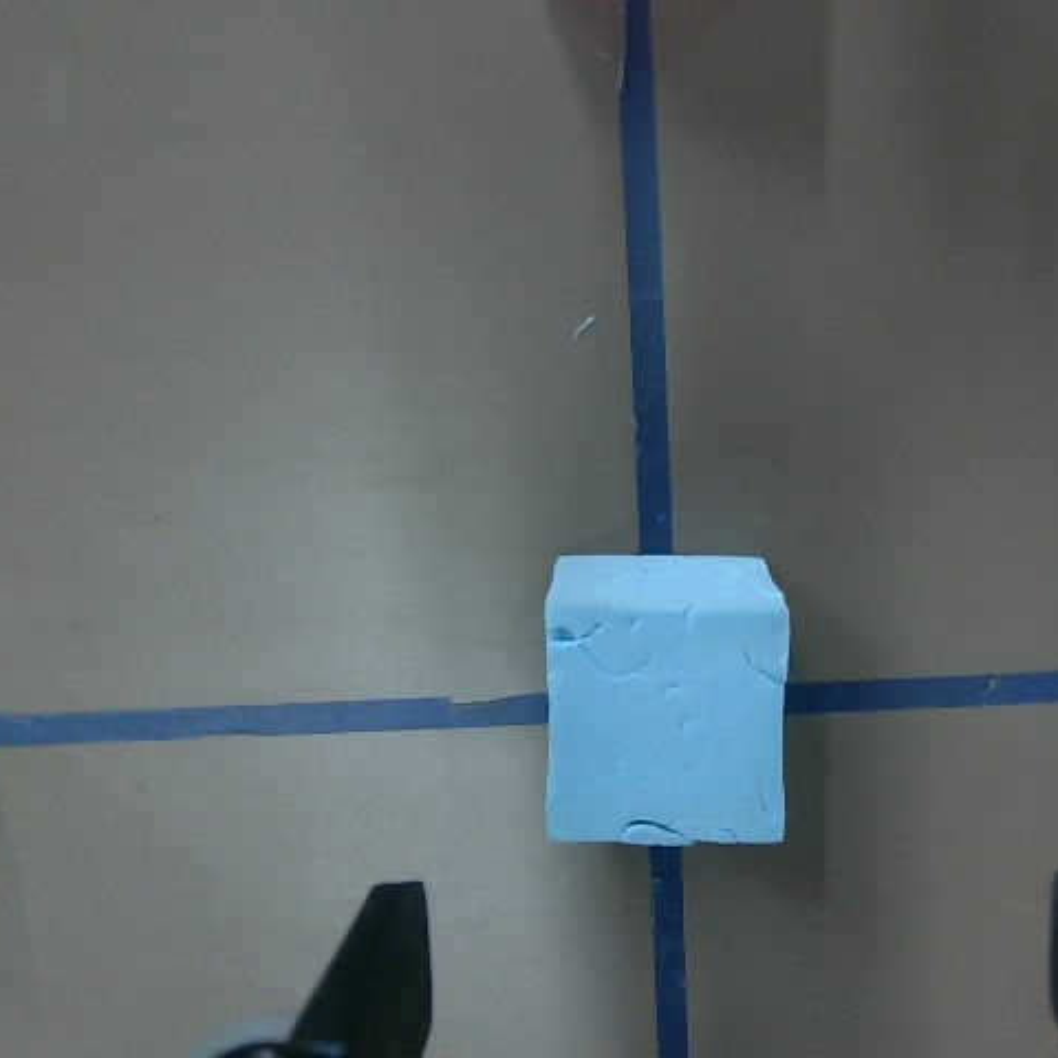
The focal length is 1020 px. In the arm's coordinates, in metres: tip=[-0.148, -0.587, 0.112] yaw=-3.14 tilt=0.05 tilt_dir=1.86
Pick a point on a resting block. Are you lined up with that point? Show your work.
Resting block: at (664, 644)
Spot straight below the gripper: (702, 710)
Gap right in the image ≈ -0.009 m
Gap up in the image ≈ 0.016 m
Image right, in the arm's axes = (cos(yaw), sin(yaw)) = (cos(-3.14), sin(-3.14)) = (-1.000, -0.002)
Image up, in the arm's axes = (-sin(yaw), cos(yaw)) = (0.002, -1.000)
Move = gap right × image right + gap up × image up = -0.009 × (-1.000, -0.002) + 0.016 × (0.002, -1.000) = (0.009, -0.016) m
Goal = tip + move = (-0.148, -0.587) + (0.009, -0.016) = (-0.139, -0.603) m
Length of the move = √(0.009² + (-0.016)²) = 0.018 m
Lined up (within 0.02 m)? 0.018 < 0.02, so yes
